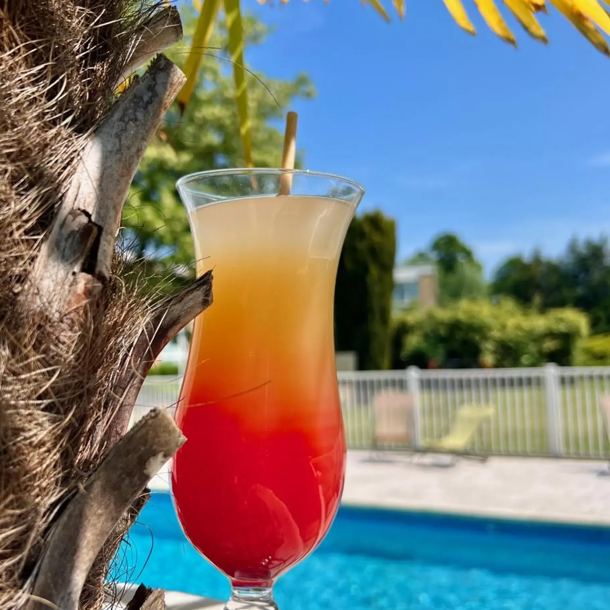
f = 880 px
breadth of the wooden straw: 0.5 cm
the wooden straw at (289, 152) distance from the layered cocktail drink at (259, 427): 11.9 cm
lens-to-layered cocktail drink distance: 36.4 cm
distance from camera to the wooden straw: 38.4 cm
